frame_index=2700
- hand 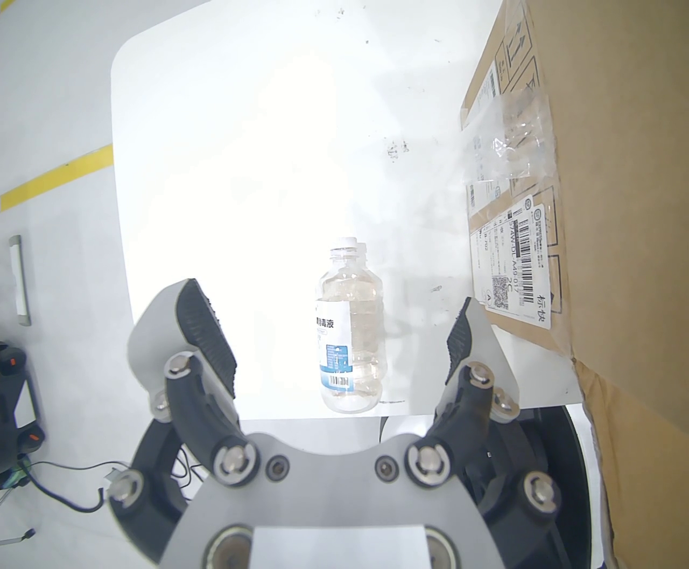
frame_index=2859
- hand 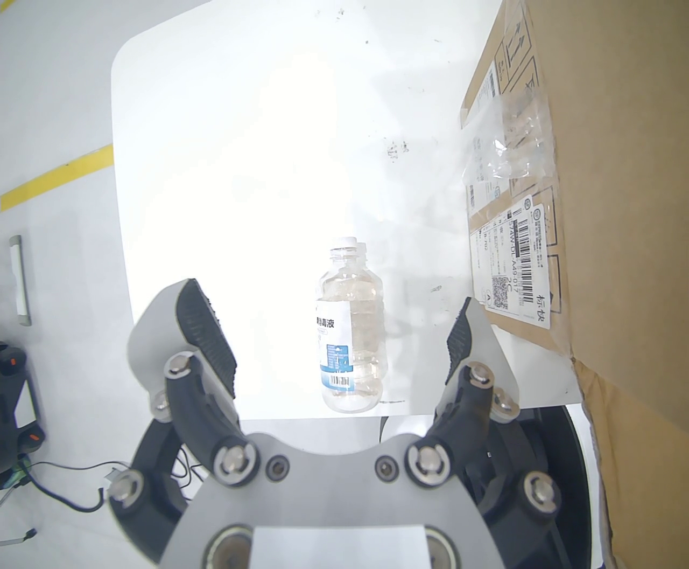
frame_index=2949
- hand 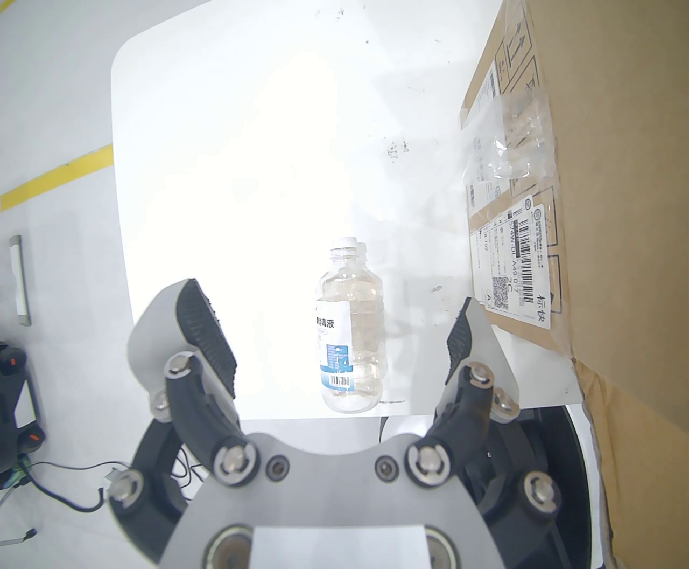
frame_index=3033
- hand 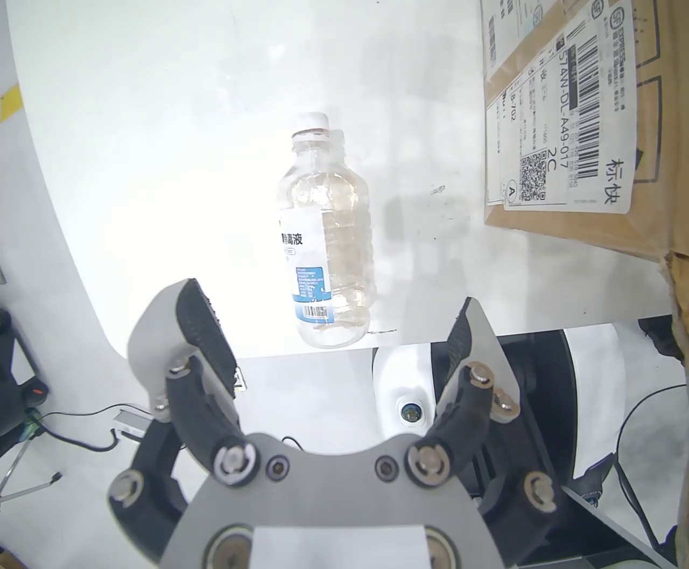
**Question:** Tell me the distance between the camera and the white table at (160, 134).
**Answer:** Its depth is about 242 millimetres.

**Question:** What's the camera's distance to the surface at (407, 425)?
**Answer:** It's about 588 millimetres away.

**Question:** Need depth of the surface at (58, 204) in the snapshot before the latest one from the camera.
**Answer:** About 1140 millimetres from the camera.

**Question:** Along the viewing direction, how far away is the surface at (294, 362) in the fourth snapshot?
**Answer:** Approximately 986 millimetres.

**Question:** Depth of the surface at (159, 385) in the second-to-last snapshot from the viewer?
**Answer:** That's 85 millimetres.

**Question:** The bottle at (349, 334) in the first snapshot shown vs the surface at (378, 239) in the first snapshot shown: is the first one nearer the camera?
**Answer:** Yes.

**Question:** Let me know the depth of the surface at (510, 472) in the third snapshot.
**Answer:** Looks like 68 millimetres.

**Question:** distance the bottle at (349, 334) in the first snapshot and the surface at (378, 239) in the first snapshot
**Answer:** Best guess: 122 millimetres.

